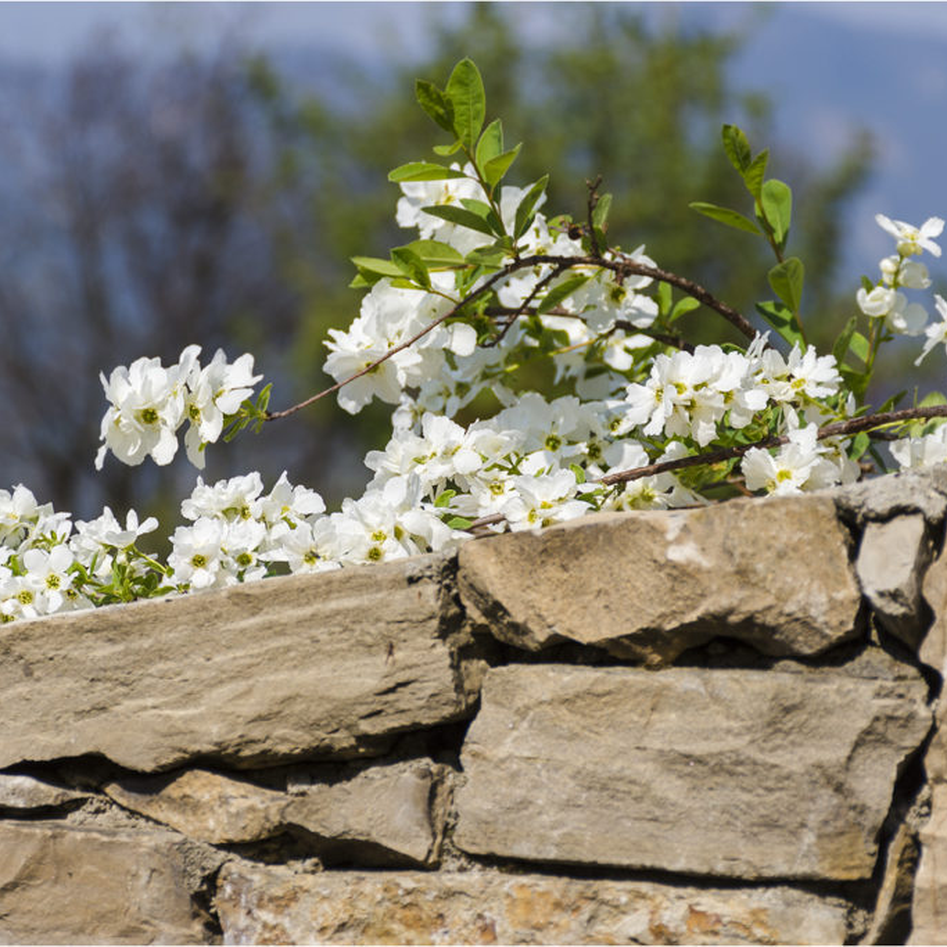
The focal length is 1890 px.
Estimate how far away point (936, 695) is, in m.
0.878
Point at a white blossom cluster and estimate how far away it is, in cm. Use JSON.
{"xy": [6, 559], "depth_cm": 109.5}
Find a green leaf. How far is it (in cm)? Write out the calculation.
Pixel: (466, 103)
Opposite edges: (463, 60), (469, 153)
Apparent span = sqrt((469 - 463)^2 + (153 - 60)^2) = 93 px
Actual span: about 4.8 cm
Depth = focal length * actual span / apparent span = 1890 * 4.8 / 93 = 97.5 cm
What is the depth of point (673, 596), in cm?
90.8
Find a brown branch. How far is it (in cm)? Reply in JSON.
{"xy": [835, 431], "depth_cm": 97.9}
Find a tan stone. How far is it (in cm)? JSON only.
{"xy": [161, 682], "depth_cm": 99.8}
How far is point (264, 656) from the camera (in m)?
0.981
